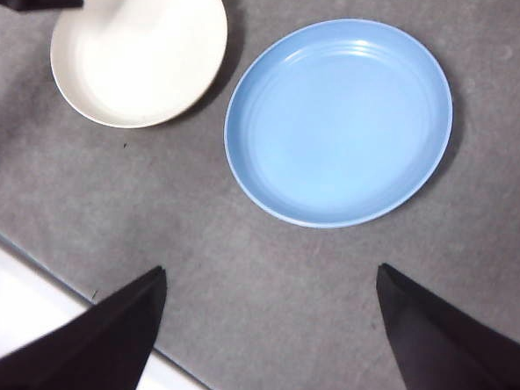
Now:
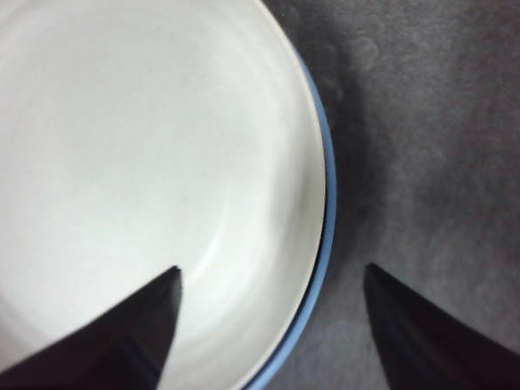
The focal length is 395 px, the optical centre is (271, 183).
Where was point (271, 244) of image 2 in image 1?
[402, 161]
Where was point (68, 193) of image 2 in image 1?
[297, 119]
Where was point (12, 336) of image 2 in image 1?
[253, 178]
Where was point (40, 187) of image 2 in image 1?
[282, 114]
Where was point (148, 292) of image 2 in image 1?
on the gripper
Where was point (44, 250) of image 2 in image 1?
[276, 144]
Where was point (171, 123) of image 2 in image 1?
[360, 98]
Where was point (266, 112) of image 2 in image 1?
[413, 101]
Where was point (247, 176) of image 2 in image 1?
[395, 128]
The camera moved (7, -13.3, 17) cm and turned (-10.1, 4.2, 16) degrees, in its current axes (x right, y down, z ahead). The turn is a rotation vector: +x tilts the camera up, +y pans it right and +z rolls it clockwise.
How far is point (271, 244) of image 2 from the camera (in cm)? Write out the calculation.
In image 1: (402, 161)
Lens distortion: small
Corrected for the turn = (402, 161) rotated by (10.1, -4.2, -16) degrees = (354, 60)
Disparity in y = 60 - 244 = -184 px
Pixels from centre = 60 - 183 = -123 px
Depth = (focal length * move down - pixels from centre * move ahead) / disparity = (395 * (-13.3) - (-123) * 17) / (-184) = (-5253.5 - (-2091)) / (-184) = -3162.5 / (-184) = 17.2 cm
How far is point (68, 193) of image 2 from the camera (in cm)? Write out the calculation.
In image 1: (297, 119)
Lens distortion: small
Corrected for the turn = (297, 119) rotated by (10.1, -4.2, -16) degrees = (239, 45)
Disparity in x = 239 - 68 = 171 px
Pixels from centre = 239 - 271 = -32 px
Depth = (focal length * move right - pixels from centre * move ahead) / disparity = (395 * 7 - (-32) * 17) / 171 = (2765 - (-544)) / 171 = 3309 / 171 = 19.4 cm
